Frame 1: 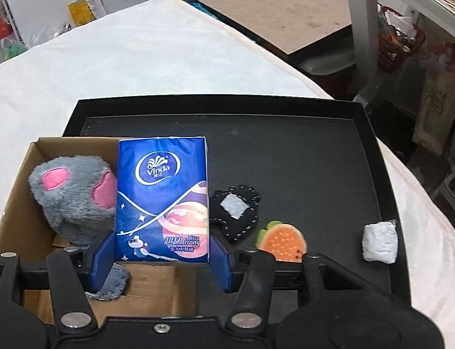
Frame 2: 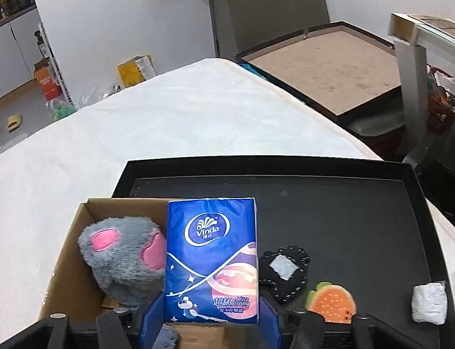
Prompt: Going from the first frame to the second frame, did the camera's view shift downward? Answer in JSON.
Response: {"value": "no"}

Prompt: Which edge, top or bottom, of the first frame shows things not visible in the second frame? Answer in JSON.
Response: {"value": "bottom"}

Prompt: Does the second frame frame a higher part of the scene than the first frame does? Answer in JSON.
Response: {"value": "yes"}

